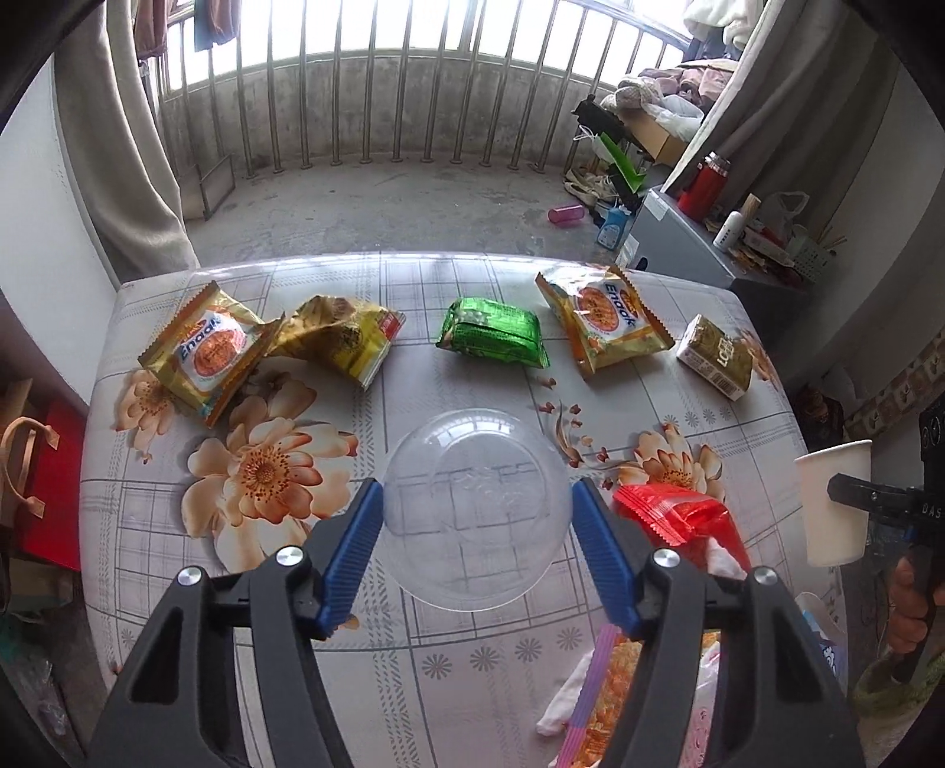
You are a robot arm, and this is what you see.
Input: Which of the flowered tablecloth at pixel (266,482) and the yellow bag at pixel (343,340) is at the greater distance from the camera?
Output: the yellow bag
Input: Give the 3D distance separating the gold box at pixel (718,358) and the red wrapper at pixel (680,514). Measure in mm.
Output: 170mm
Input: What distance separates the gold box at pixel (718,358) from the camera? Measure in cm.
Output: 26.4cm
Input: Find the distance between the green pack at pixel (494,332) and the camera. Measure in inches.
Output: 9.5in
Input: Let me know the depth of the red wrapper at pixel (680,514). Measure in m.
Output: 0.168m
